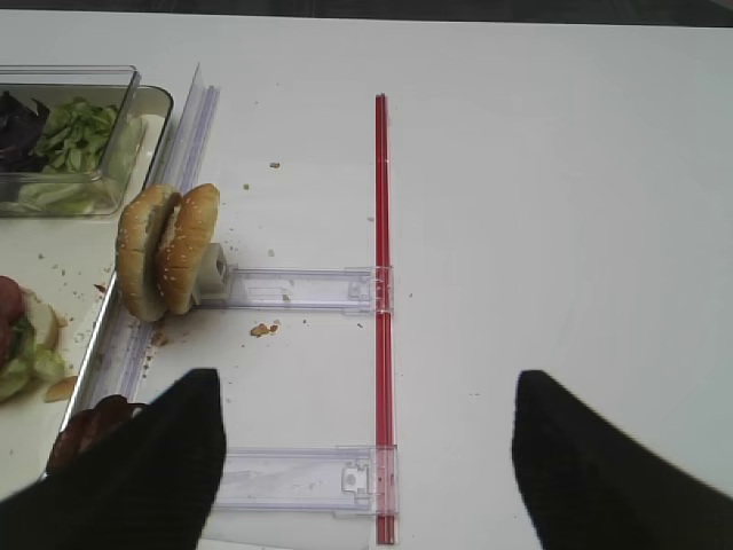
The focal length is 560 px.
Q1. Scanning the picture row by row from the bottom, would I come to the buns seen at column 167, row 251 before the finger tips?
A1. no

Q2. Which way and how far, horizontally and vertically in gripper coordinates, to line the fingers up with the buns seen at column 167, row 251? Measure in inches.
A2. left 4.7, then down 1.8

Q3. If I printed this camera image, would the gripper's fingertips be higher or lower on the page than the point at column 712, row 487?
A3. higher

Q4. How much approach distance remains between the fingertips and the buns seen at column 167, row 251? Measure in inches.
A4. 8.5

